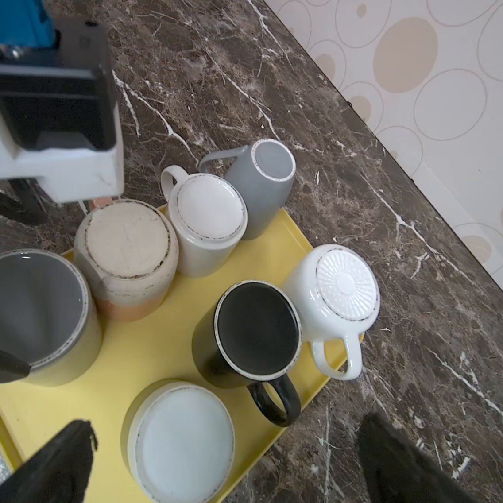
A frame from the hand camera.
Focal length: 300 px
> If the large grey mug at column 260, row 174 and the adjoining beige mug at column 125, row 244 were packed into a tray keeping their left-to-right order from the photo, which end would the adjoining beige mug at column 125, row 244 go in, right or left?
left
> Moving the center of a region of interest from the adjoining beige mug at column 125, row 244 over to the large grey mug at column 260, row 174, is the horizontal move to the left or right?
right
